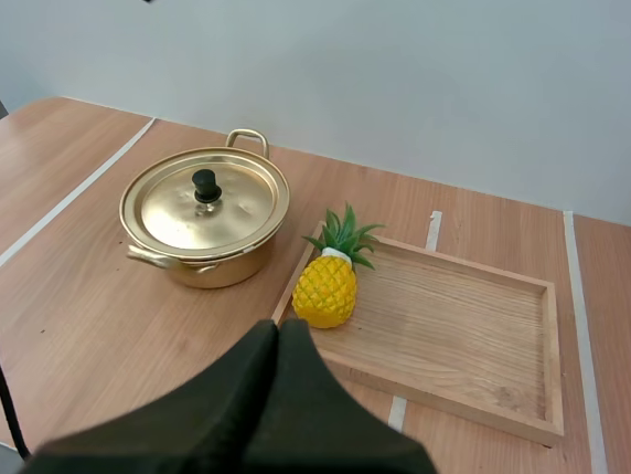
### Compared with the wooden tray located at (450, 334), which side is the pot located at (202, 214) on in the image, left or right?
left

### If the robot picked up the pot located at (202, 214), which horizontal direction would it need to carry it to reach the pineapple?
right

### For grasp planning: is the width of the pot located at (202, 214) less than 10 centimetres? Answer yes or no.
no

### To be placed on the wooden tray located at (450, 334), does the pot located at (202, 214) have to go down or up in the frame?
down

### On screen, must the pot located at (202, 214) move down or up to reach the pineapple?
down

